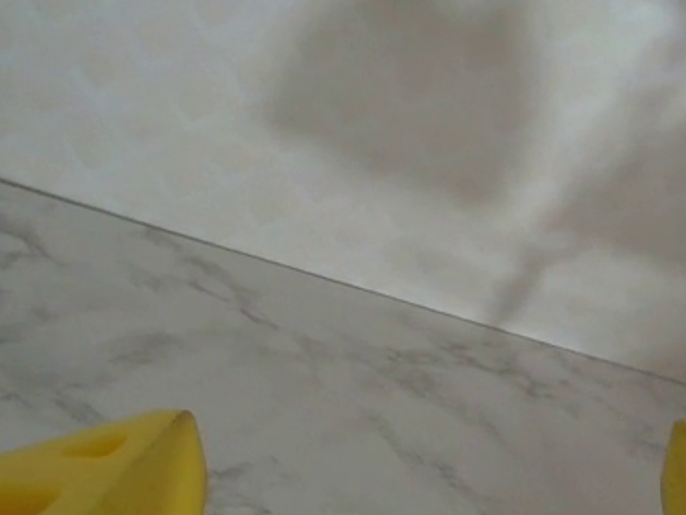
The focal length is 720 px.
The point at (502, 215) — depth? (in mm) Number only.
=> 506
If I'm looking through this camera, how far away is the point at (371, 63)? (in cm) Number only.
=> 44.0
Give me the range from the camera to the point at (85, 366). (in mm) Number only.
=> 467
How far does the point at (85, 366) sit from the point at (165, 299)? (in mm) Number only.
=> 73
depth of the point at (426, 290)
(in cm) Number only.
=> 57.0
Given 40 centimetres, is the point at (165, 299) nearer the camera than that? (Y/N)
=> N
